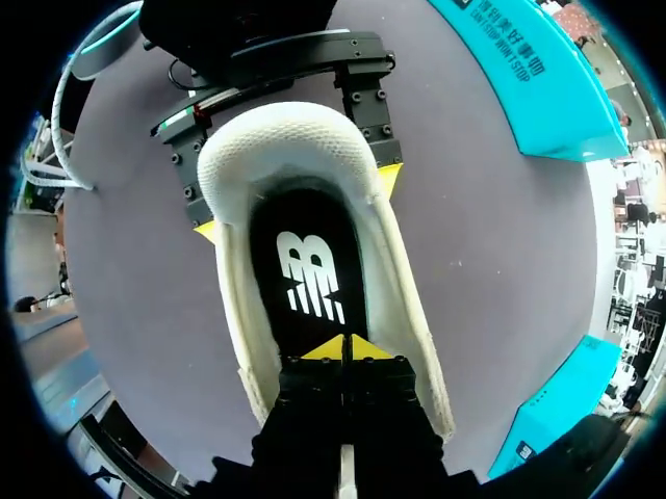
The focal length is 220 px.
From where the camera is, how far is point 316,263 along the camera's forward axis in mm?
120

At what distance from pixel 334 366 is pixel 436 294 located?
0.13 m

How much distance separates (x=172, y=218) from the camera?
137mm

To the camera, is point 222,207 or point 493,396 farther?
point 493,396

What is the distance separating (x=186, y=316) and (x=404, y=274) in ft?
0.58

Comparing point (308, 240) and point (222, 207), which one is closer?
point (222, 207)

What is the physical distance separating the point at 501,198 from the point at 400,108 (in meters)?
0.13

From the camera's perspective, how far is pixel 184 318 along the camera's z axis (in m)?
0.14

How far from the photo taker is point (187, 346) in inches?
5.76

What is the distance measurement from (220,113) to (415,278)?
8.67 inches

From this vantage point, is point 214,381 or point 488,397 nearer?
point 214,381

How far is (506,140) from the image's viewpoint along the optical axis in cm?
17.8

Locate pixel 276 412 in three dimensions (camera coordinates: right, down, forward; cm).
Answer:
(-2.5, 5.4, 5.9)

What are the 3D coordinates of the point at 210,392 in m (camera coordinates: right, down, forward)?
(-0.135, 0.135, 0.152)

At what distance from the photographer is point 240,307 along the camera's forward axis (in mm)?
76

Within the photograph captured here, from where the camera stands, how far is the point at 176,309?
0.14 m

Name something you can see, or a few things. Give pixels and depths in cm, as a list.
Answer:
- black insole [306,260]: 11.9 cm

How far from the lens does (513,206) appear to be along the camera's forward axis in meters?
0.18
